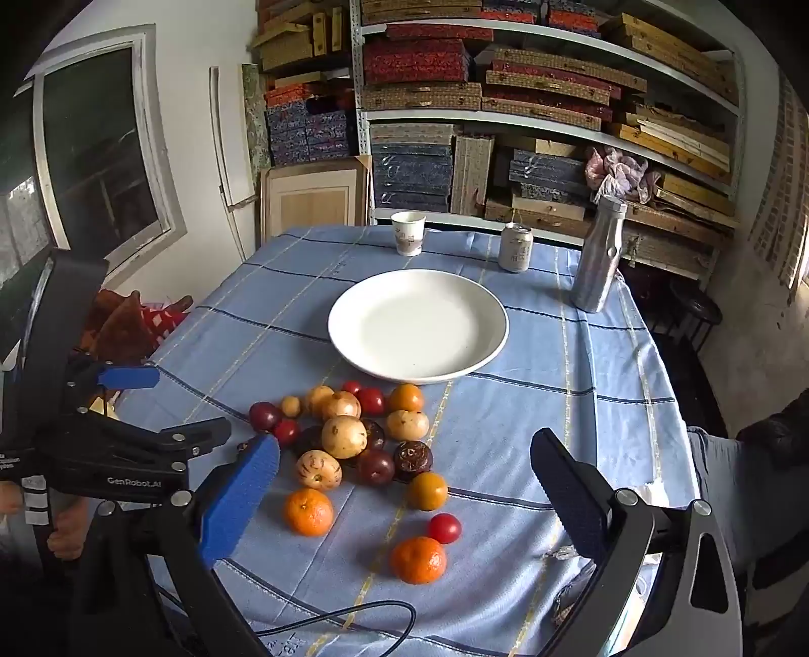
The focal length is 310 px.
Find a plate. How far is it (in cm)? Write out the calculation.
Pixel: (405, 325)
Endpoints: (328, 326), (508, 326)
Size in pixels = 508 - 328 = 180 px
True size ~ 25.2 cm
Depth = focal length * true size / size in pixels = 310 * 25.2 / 180 = 43.4 cm
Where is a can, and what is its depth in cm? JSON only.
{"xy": [515, 238], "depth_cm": 54.6}
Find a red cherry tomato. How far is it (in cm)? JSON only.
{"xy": [442, 527], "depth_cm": 23.6}
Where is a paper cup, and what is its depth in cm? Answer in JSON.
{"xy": [408, 224], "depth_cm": 60.0}
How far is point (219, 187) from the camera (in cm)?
123.2
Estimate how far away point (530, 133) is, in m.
1.13
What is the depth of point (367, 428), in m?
0.32
